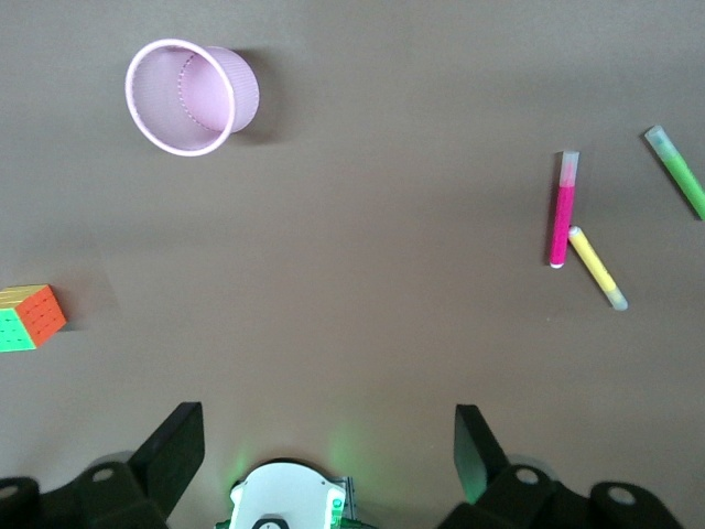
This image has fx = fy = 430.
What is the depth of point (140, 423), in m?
0.648
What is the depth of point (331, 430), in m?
0.638
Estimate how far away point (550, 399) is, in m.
0.594
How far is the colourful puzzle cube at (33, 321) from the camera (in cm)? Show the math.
Physical size ≈ 7.9 cm
Endpoints: (33, 285), (33, 348)
Apparent size = 348 - 285 = 63 px
Depth = focal length · physical size / apparent size = 430 · 7.9 / 63 = 53.9 cm
